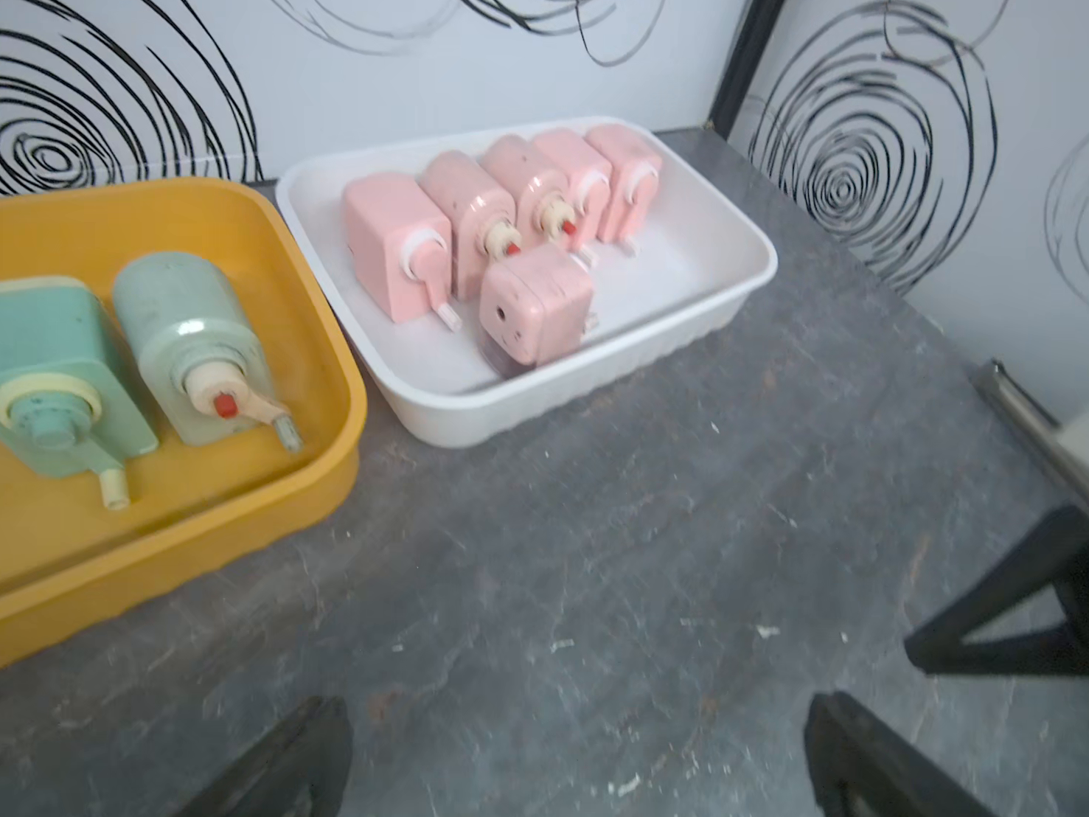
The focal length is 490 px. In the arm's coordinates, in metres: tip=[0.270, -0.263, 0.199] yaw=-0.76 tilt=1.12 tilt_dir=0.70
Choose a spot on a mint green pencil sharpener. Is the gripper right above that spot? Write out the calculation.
Mint green pencil sharpener: at (41, 372)
Where the gripper would land: (491, 781)
Gap right in the image: about -0.227 m
Gap up in the image: about 0.142 m
Image right, in the arm's axes = (cos(yaw), sin(yaw)) = (cos(-0.76), sin(-0.76)) = (0.725, -0.689)
Image up, in the arm's axes = (-sin(yaw), cos(yaw)) = (0.689, 0.725)
Move = gap right * image right + gap up * image up = -0.227 * (0.725, -0.689) + 0.142 * (0.689, 0.725) = (-0.067, 0.259) m
Target = tip + move = (0.270, -0.263) + (-0.067, 0.259) = (0.203, -0.004) m
Distance to move = sqrt((-0.067)^2 + 0.259^2) = 0.268 m
Lined up (within 0.02 m)? 0.268 >= 0.02, so no
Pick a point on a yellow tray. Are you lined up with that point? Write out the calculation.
Yellow tray: at (7, 560)
Where the gripper would land: (491, 781)
Gap right in the image: about -0.255 m
Gap up in the image: about 0.086 m
Image right, in the arm's axes = (cos(yaw), sin(yaw)) = (cos(-0.76), sin(-0.76)) = (0.725, -0.689)
Image up, in the arm's axes = (-sin(yaw), cos(yaw)) = (0.689, 0.725)
Move = gap right * image right + gap up * image up = -0.255 * (0.725, -0.689) + 0.086 * (0.689, 0.725) = (-0.126, 0.238) m
Target = tip + move = (0.270, -0.263) + (-0.126, 0.238) = (0.144, -0.025) m
Distance to move = sqrt((-0.126)^2 + 0.238^2) = 0.269 m
Lined up (within 0.02 m)? 0.269 >= 0.02, so no
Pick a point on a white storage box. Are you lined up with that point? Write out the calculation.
White storage box: at (675, 293)
Where the gripper would land: (491, 781)
Gap right in the image: about 0.141 m
Gap up in the image: about 0.373 m
Image right, in the arm's axes = (cos(yaw), sin(yaw)) = (cos(-0.76), sin(-0.76)) = (0.725, -0.689)
Image up, in the arm's axes = (-sin(yaw), cos(yaw)) = (0.689, 0.725)
Move = gap right * image right + gap up * image up = 0.141 * (0.725, -0.689) + 0.373 * (0.689, 0.725) = (0.359, 0.173) m
Target = tip + move = (0.270, -0.263) + (0.359, 0.173) = (0.629, -0.090) m
Distance to move = sqrt(0.359^2 + 0.173^2) = 0.399 m
Lined up (within 0.02 m)? 0.399 >= 0.02, so no
